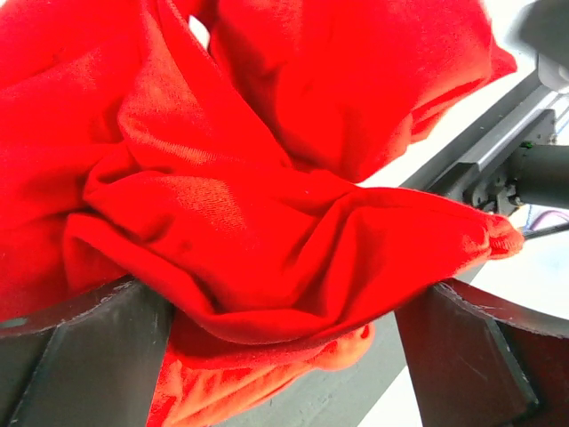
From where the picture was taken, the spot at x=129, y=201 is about 4.2 in away.
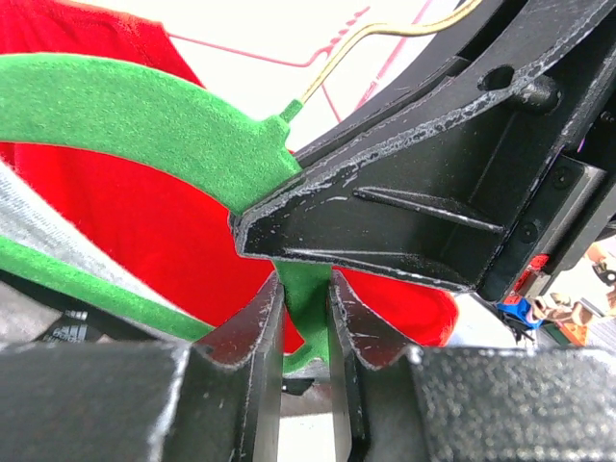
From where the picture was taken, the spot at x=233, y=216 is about 4.6 in away.
